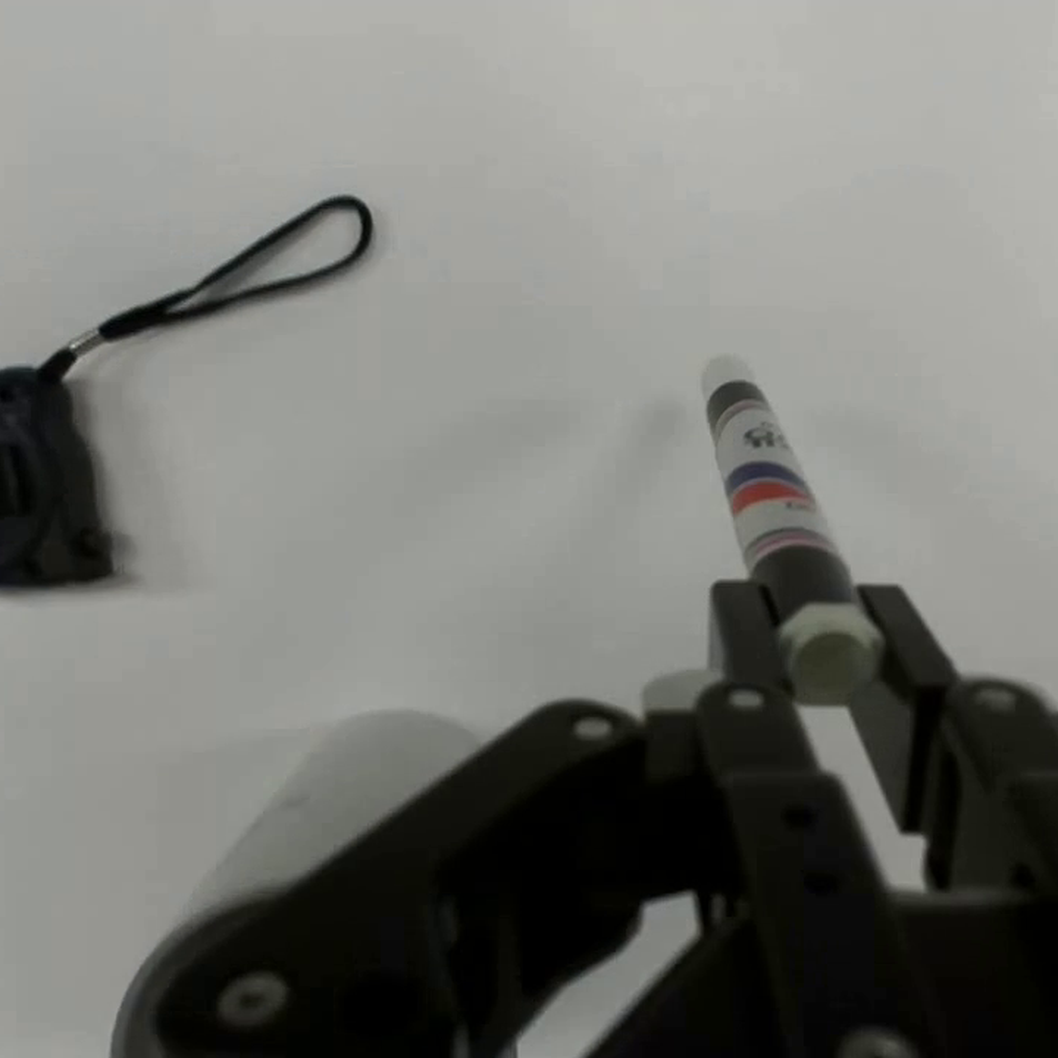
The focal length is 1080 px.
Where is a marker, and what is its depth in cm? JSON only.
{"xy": [828, 634], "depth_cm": 15.2}
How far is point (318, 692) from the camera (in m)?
0.35
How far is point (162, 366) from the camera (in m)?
0.33
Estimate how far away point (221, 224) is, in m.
0.32
